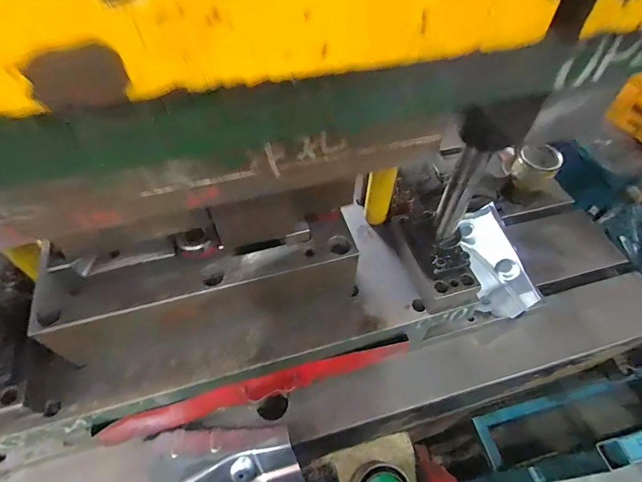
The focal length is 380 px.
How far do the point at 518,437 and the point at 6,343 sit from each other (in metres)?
1.745

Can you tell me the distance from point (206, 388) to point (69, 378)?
169 millimetres

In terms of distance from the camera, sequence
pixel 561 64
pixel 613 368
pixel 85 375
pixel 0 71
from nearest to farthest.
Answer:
pixel 0 71 → pixel 561 64 → pixel 85 375 → pixel 613 368

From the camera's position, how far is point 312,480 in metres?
0.544

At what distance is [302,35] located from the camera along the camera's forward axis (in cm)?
16.6

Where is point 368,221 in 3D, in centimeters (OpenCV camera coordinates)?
(8.0, -3.3, 63.3)

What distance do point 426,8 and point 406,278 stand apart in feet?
1.450

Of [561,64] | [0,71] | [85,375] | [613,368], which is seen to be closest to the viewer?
[0,71]

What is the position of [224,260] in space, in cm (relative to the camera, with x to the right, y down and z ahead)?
(-11.6, 2.4, 45.4)

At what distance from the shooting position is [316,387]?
594 millimetres

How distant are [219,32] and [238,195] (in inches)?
5.35

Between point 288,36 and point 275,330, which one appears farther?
point 275,330

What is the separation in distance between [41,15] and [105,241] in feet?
1.080

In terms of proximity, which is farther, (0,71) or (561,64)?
(561,64)

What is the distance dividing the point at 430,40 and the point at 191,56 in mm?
113

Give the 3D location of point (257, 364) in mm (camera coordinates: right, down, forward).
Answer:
(-85, 164, 507)

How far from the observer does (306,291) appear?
1.817 feet

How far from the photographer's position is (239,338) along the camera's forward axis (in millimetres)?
516

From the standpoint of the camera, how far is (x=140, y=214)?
257 mm

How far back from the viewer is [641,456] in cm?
60.1

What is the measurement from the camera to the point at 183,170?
0.245 metres

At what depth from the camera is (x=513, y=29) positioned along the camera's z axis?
190mm

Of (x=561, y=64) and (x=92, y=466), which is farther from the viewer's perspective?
(x=92, y=466)
